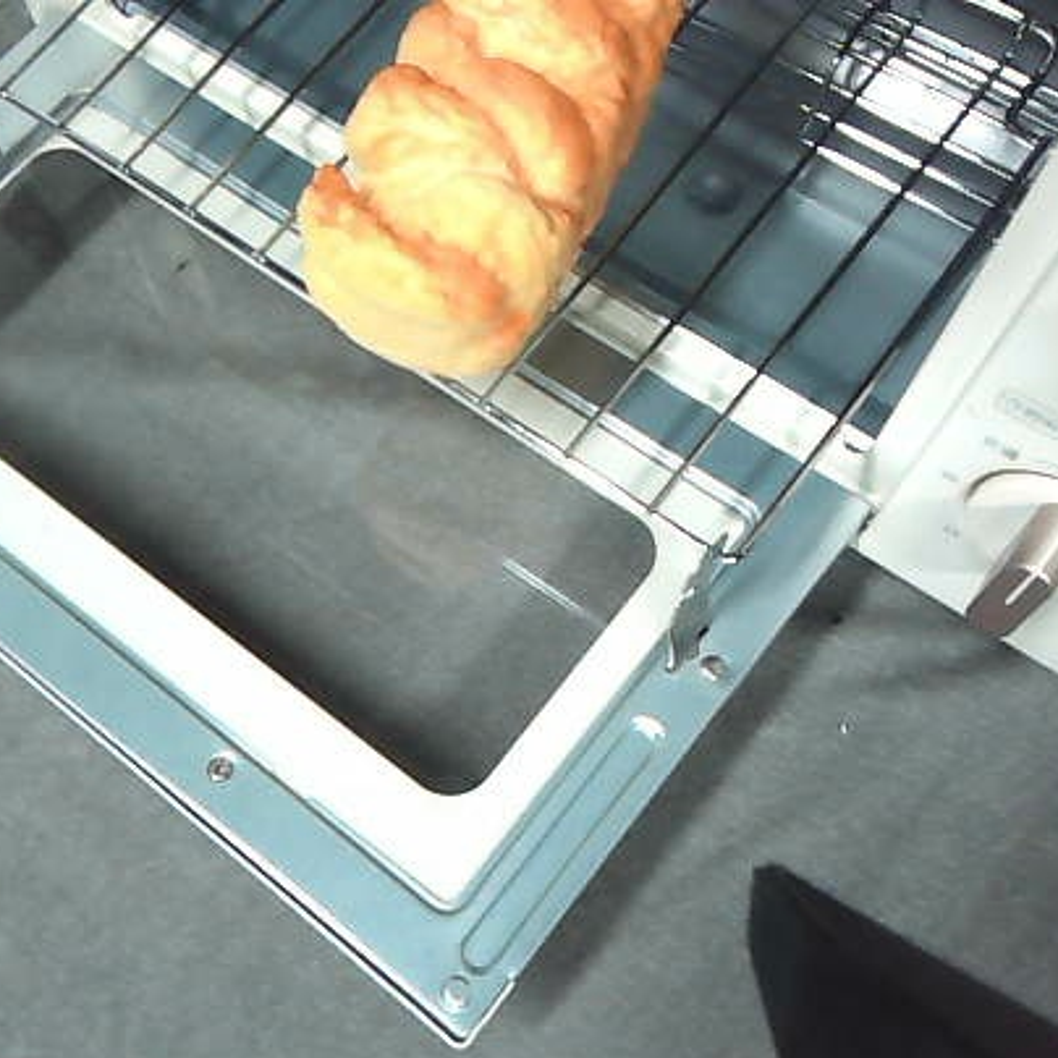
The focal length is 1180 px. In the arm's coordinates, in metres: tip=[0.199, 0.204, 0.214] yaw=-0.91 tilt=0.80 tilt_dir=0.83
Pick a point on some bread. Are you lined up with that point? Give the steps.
Bread: at (488, 142)
Where the gripper would land if lowered vertically: (465, 1033)
Offset right in the image ~ 0.015 m
Offset up in the image ~ 0.166 m
Image right, in the arm's axes = (cos(yaw), sin(yaw)) = (cos(-0.91), sin(-0.91)) = (0.614, -0.790)
Image up, in the arm's axes = (-sin(yaw), cos(yaw)) = (0.790, 0.614)
Move = offset right * image right + offset up * image up = 0.015 * (0.614, -0.790) + 0.166 * (0.790, 0.614) = (0.140, 0.090) m
Target = tip + move = (0.199, 0.204) + (0.140, 0.090) = (0.339, 0.294) m
Distance to move = sqrt(0.140**2 + 0.090**2) = 0.166 m
Lined up (within 0.02 m)? 0.166 >= 0.02, so no
